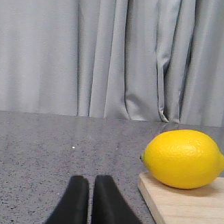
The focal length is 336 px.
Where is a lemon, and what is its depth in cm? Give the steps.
Location: (185, 159)
Opposite edges: (161, 181), (207, 135)
Size in pixels = sqrt((207 - 161)^2 + (181 - 135)^2) = 65 px
True size ≈ 7.3 cm
Distance from the camera = focal length * true size / size in pixels = 336 * 7.3 / 65 = 37.7 cm
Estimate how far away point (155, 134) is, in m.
0.65
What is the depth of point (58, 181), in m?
0.41
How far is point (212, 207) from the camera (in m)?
0.35
